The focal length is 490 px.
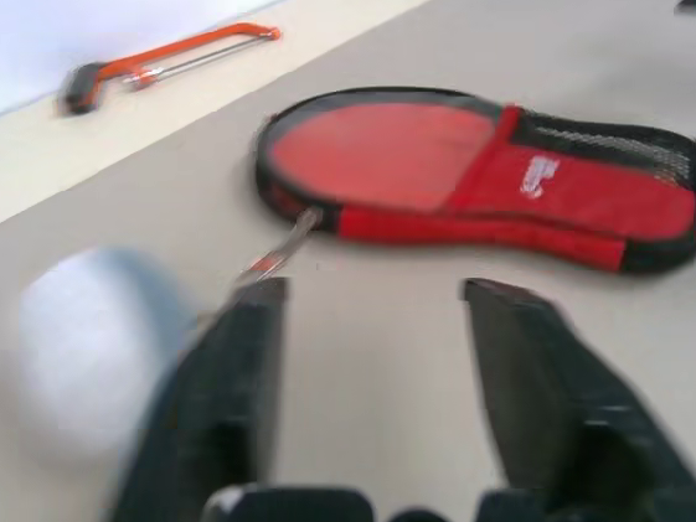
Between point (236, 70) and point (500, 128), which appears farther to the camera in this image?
point (236, 70)

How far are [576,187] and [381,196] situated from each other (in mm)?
107

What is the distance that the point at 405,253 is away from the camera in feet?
0.882

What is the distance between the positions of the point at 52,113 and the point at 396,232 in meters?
0.393

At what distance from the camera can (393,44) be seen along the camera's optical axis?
1.591 feet

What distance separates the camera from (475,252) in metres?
0.265

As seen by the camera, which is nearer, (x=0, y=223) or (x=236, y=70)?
(x=0, y=223)

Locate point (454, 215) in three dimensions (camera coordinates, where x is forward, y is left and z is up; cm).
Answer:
(26.5, -5.7, 2.5)

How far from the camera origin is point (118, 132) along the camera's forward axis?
1.356 feet

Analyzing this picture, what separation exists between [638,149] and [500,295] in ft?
0.828

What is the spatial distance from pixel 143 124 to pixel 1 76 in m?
0.185

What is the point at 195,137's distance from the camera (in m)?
0.388

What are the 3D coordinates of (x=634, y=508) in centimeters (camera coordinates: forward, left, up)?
(6.3, -3.6, -3.2)

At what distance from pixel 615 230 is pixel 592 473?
0.197 meters

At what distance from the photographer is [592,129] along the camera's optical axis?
0.308m

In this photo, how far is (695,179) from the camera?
0.857 ft

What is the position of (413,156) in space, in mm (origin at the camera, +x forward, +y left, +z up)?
(317, -42, 68)

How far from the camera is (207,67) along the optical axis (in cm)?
49.2

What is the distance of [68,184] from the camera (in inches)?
14.19

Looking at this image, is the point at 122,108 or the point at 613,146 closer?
the point at 613,146

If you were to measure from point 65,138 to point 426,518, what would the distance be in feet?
1.525
